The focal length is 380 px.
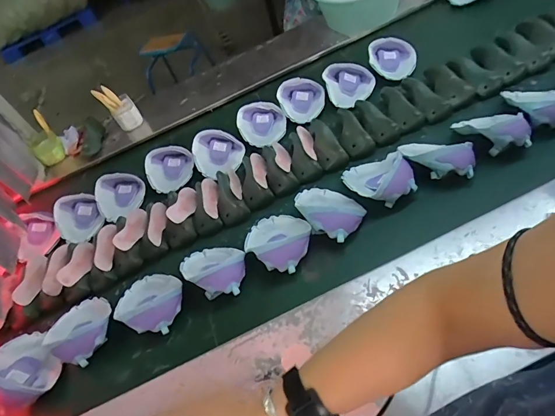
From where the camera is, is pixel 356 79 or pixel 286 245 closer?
pixel 286 245

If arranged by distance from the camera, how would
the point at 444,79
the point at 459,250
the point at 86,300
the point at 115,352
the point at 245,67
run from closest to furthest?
the point at 459,250
the point at 115,352
the point at 86,300
the point at 444,79
the point at 245,67

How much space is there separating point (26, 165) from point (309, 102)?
0.880 metres

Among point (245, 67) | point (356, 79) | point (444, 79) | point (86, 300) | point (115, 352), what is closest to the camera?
point (115, 352)

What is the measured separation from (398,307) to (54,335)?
0.741 metres

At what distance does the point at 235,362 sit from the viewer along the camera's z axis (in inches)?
25.75

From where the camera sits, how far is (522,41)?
1.024 metres

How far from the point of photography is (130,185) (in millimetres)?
1086

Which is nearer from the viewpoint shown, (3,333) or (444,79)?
(3,333)

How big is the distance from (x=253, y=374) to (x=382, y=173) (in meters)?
0.501

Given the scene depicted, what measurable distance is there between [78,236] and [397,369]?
0.925m

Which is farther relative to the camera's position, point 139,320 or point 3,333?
point 3,333

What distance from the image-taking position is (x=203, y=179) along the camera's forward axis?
38.68 inches

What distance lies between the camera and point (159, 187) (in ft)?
3.459

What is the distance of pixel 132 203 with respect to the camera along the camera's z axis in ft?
3.428

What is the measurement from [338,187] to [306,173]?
0.297ft

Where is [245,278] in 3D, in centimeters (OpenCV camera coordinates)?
(-6.7, 14.6, 77.8)

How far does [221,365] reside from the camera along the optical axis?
656 millimetres

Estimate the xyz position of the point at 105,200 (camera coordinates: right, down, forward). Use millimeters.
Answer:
(-485, -22, 1060)

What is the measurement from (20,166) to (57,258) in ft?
1.259

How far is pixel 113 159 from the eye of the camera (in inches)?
49.94

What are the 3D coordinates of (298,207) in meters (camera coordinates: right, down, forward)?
(0.045, -0.001, 0.794)

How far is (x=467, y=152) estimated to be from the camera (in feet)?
2.587
